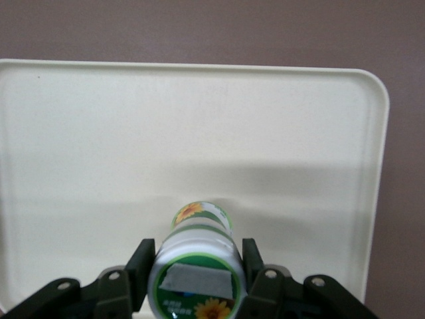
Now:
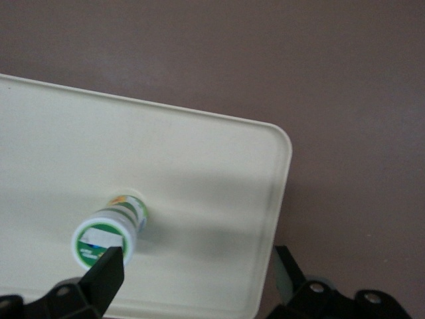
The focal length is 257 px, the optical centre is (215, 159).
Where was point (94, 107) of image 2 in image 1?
[134, 84]
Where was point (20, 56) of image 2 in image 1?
[44, 36]
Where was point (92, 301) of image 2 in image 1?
on the gripper
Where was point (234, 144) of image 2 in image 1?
[309, 104]
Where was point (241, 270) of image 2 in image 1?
[334, 262]
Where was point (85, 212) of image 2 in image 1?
[139, 210]
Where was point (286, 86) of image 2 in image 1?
[370, 17]
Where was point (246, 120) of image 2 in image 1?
[322, 70]
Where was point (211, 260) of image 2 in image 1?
[295, 252]
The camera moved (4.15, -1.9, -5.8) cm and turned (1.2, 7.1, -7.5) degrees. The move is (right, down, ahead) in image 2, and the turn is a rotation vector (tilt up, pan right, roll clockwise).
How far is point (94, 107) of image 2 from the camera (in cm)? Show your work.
Same point in image 1: (134, 84)
Lens distortion: small
Without the rotation = (134, 84) rotated by (-1.2, -7.1, 7.5) degrees = (109, 74)
Parallax in y = 74 - 107 = -33 px
Pixels from centre = 74 - 159 = -85 px
Depth = (focal length * move down - pixels from centre * move ahead) / parallax = (257 * (-1.9) - (-85) * (-5.8)) / (-33) = (-488.3 - 493) / (-33) = -981.3 / (-33) = 29.7 cm
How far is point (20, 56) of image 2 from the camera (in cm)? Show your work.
Same point in image 1: (44, 36)
Lens distortion: small
Without the rotation = (44, 36) rotated by (-1.2, -7.1, 7.5) degrees = (16, 6)
Parallax in y = 6 - 56 = -50 px
Pixels from centre = 6 - 159 = -153 px
Depth = (focal length * move down - pixels from centre * move ahead) / parallax = (257 * (-1.9) - (-153) * (-5.8)) / (-50) = (-488.3 - 887.4) / (-50) = -1375.7 / (-50) = 27.5 cm
